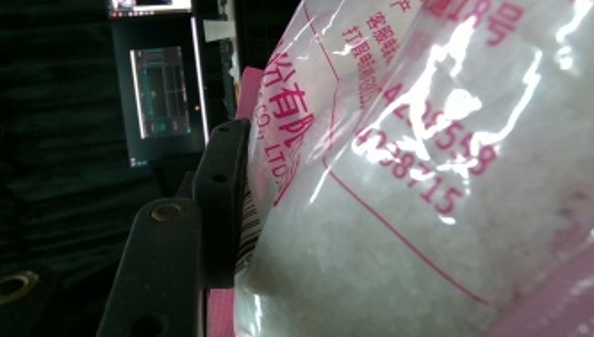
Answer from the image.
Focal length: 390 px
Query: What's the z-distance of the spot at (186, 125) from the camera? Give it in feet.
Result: 4.9 feet
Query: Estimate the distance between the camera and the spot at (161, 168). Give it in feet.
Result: 5.2 feet
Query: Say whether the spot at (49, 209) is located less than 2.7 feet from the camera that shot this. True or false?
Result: false
